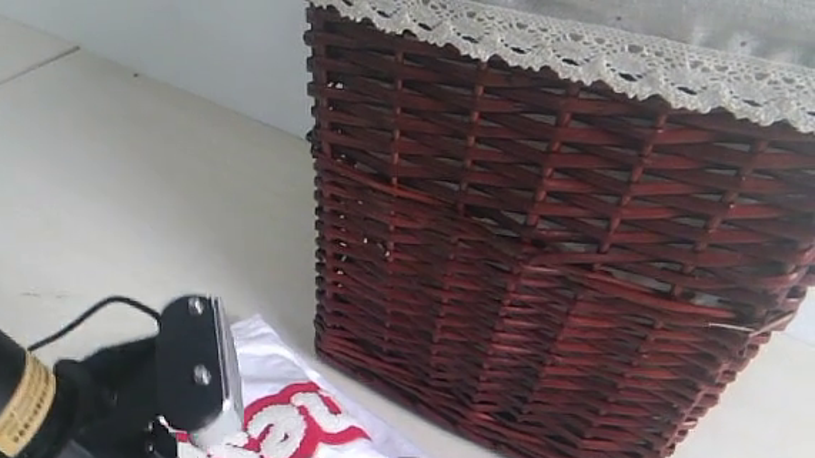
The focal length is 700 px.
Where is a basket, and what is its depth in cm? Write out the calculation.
Location: (555, 260)
Edges: (317, 220), (768, 334)
Span in pixels = √((768 − 317)² + (334 − 220)²) = 465 px
True span ≈ 27.2 cm
Distance = focal length × true span ÷ span in pixels = 700 × 27.2 ÷ 465 = 40.9 cm
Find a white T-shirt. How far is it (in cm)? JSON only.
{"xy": [299, 420], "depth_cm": 54.6}
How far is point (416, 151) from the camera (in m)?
0.388
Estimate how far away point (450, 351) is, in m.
0.480
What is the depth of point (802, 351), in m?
0.616
